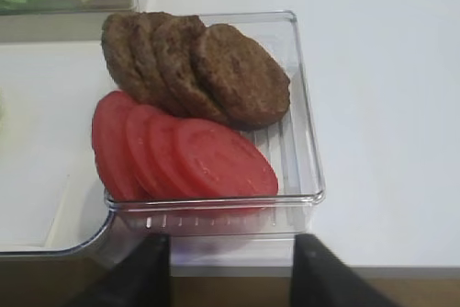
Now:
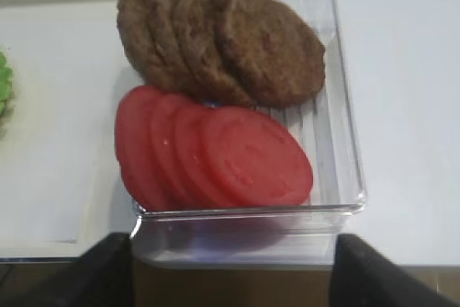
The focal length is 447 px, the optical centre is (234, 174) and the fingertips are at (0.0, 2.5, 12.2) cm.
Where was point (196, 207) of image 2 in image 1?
[166, 198]
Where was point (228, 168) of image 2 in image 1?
[198, 166]
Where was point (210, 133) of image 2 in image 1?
[182, 135]
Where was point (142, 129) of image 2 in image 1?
[118, 127]
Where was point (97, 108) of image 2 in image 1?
[76, 127]
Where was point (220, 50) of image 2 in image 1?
[194, 68]
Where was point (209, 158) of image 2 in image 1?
[181, 156]
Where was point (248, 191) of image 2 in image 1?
[216, 186]
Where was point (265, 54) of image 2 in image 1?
[235, 76]
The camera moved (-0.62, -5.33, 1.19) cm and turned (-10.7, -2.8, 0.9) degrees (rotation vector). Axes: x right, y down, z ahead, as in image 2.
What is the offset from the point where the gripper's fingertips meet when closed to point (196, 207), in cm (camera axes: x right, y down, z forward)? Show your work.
In image 1: (166, 198)
Lens distortion: small
With the camera's turn undone = (166, 198) rotated by (10.7, 2.8, -0.9) degrees = (188, 115)
Shift in y = 115 - 207 = -92 px
Pixels from centre = 115 - 174 = -59 px
Depth = (focal length * move down - pixels from centre * move ahead) / shift = (447 * (-5.33) - (-59) * 1.19) / (-92) = (-2382.51 - (-70.21)) / (-92) = -2312.3 / (-92) = 25.1 cm
Right of the camera = (x - centre x) * depth / focal length = (196 - 234) * 25.1 / 447 = -2.1 cm
Down from the camera = (y - centre y) * depth / focal length = (207 - 174) * 25.1 / 447 = 1.9 cm
From the fingertips = (right, down, depth) - fingertips = (-2.1, 1.9, 25.1) - (0.0, 2.5, 12.2) = (-2.1, -0.6, 12.9) cm
Between the fingers? no
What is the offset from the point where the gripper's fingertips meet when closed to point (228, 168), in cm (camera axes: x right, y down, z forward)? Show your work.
In image 1: (198, 166)
Lens distortion: small
With the camera's turn undone = (198, 166) rotated by (10.7, 2.8, -0.9) degrees = (219, 82)
Shift in y = 82 - 168 = -86 px
Pixels from centre = 82 - 174 = -92 px
Depth = (focal length * move down - pixels from centre * move ahead) / shift = (447 * (-5.33) - (-92) * 1.19) / (-86) = (-2382.51 - (-109.48)) / (-86) = -2273.03 / (-86) = 26.4 cm
Right of the camera = (x - centre x) * depth / focal length = (228 - 234) * 26.4 / 447 = -0.4 cm
Down from the camera = (y - centre y) * depth / focal length = (168 - 174) * 26.4 / 447 = -0.4 cm
From the fingertips = (right, down, depth) - fingertips = (-0.4, -0.4, 26.4) - (0.0, 2.5, 12.2) = (-0.4, -2.9, 14.2) cm
Between the fingers? no
